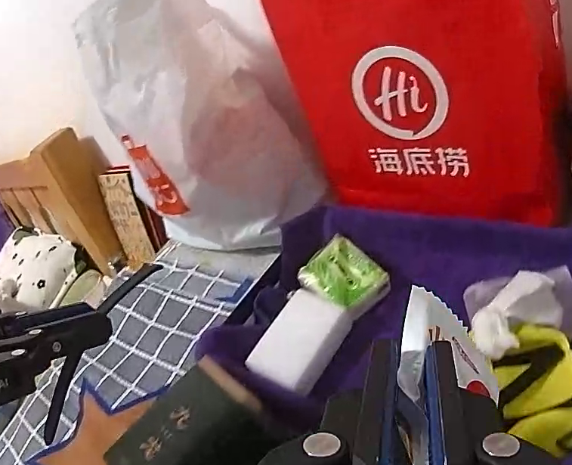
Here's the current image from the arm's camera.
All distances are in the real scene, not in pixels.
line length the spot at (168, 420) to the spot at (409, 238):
10.5 inches
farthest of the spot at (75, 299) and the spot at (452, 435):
the spot at (75, 299)
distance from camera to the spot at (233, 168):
18.4 inches
